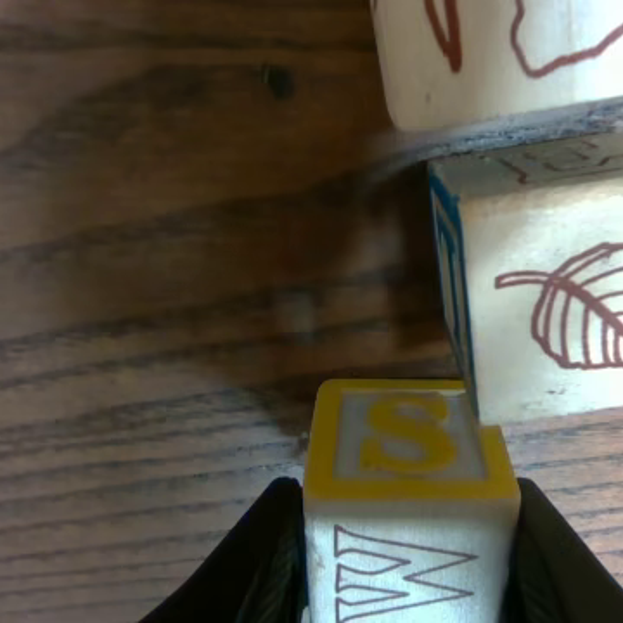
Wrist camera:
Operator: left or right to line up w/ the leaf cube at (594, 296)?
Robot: Right.
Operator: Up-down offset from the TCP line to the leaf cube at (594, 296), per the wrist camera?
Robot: Up by 4.5 cm.
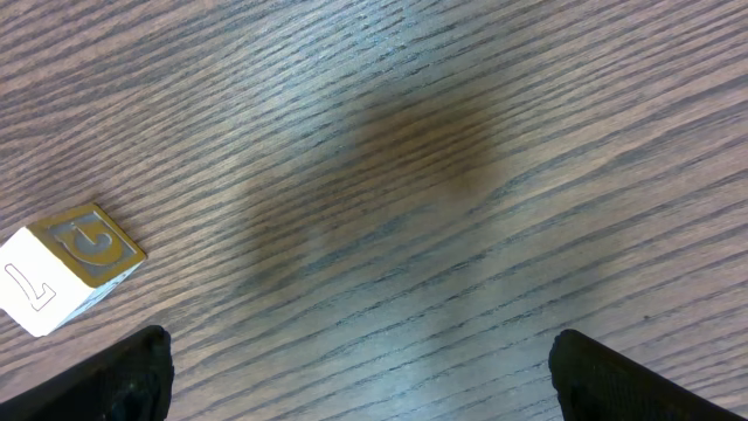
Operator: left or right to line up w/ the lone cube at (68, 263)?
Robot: Left.
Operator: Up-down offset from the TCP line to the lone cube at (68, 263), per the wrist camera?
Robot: Up by 0.4 cm.
